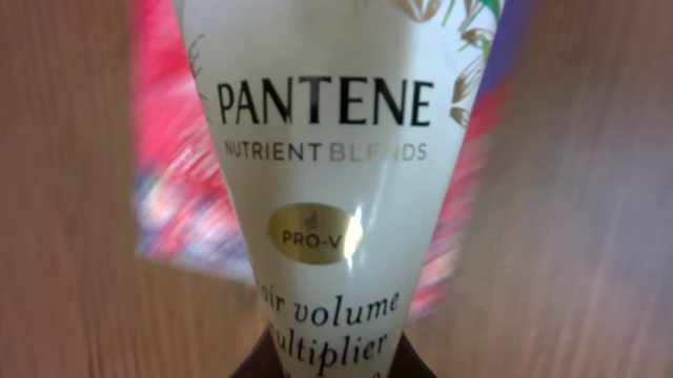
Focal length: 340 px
- If I'm looking through this camera, how far away is the point at 634,206 (inches)? Answer in a sentence.
- The photo places the point at 634,206 at a depth of 6.0 inches.
- distance from camera to the point at 79,118 (inches)? Answer in a sentence.
- The distance between the lens and the point at 79,118 is 7.4 inches.
- Which of the point at 144,175 and the point at 653,314 is at the greater distance from the camera? Answer in a sentence.
- Comparing how far the point at 144,175 and the point at 653,314 are from the camera, the farther is the point at 653,314.
- For this image, determine the depth of the point at 122,104. Give it in inches. Answer in a sentence.
- Seen from the camera, the point at 122,104 lies at a depth of 7.1 inches.
- How much distance separates the camera from the point at 53,277 (inches)? Answer in a sentence.
- Seen from the camera, the point at 53,277 lies at a depth of 8.7 inches.
